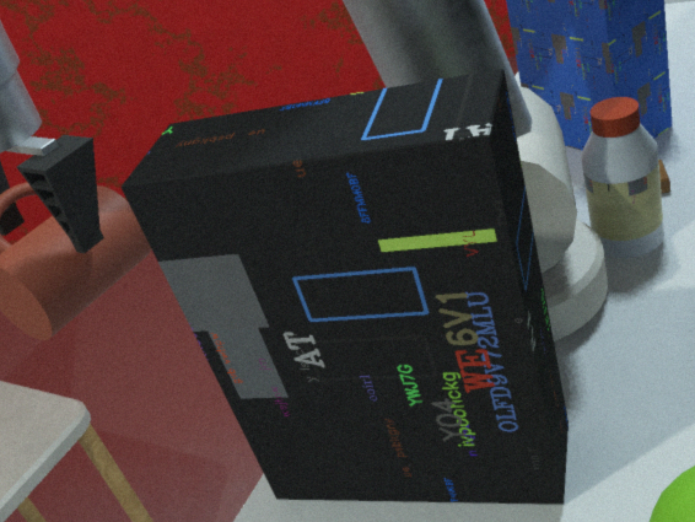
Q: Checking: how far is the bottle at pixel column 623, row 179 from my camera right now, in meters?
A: about 0.571 m
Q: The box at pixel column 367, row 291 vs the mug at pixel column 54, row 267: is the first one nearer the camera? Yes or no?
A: yes
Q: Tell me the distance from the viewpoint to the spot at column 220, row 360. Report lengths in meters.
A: about 0.448 m
